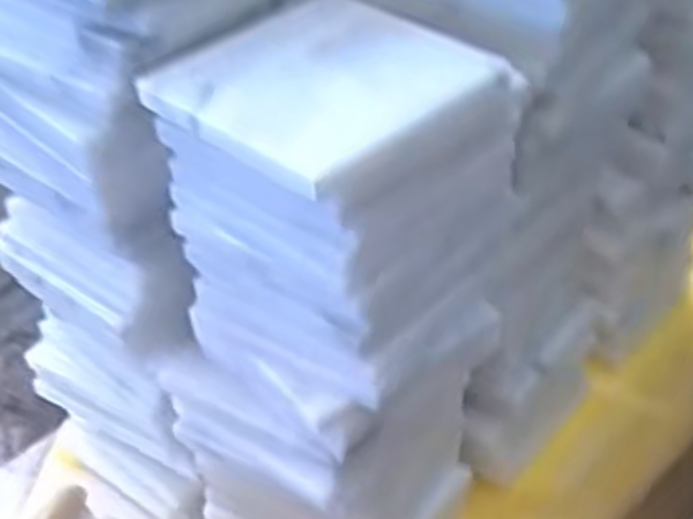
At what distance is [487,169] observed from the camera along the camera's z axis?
0.424 metres

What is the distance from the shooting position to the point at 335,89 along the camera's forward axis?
0.394 meters

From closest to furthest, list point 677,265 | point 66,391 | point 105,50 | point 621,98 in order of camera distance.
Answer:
point 105,50 < point 621,98 < point 66,391 < point 677,265

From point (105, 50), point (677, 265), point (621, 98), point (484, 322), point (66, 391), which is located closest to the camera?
point (105, 50)

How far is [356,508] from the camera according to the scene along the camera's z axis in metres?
0.476

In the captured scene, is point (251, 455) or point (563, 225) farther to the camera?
point (563, 225)

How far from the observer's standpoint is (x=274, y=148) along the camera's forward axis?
36.8cm

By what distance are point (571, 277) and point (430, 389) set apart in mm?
166

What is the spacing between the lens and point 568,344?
2.089 feet

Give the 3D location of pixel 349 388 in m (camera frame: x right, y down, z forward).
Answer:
(0.001, 0.052, 0.423)

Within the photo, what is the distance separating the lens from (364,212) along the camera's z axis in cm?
37.7

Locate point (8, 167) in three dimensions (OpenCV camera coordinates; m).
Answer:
(-0.158, -0.043, 0.508)

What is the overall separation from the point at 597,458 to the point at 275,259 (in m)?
0.313

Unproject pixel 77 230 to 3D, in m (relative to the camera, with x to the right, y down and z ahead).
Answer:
(-0.121, -0.013, 0.484)

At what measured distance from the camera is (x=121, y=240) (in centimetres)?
46.8

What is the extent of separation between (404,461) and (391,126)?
0.196 metres

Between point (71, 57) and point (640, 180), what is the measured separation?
1.064ft

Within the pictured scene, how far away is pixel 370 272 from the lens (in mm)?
393

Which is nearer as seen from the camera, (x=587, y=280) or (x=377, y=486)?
(x=377, y=486)

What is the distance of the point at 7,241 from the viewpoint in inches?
21.33

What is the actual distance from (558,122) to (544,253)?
10.5cm

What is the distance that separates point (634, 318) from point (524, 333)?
0.489 ft

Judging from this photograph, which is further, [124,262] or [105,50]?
[124,262]
